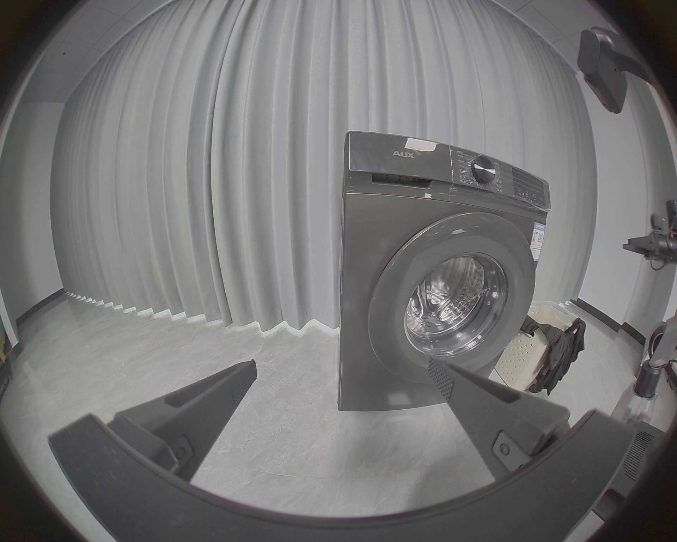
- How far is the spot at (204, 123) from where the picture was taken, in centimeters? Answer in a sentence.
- Seen from the camera, the spot at (204, 123) lies at a depth of 62.5 cm.
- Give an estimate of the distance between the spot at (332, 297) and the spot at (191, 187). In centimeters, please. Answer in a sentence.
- The actual distance between the spot at (332, 297) and the spot at (191, 187) is close to 95.7 cm.
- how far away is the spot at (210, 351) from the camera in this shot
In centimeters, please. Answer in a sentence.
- In camera coordinates, the spot at (210, 351) has a depth of 80.9 cm.
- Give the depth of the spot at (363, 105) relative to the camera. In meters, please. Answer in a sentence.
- Measured from the camera, the spot at (363, 105) is 0.674 m away.
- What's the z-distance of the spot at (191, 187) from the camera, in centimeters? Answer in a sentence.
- The estimated depth of the spot at (191, 187) from the camera is 74.7 cm.
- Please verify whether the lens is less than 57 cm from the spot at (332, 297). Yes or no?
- no
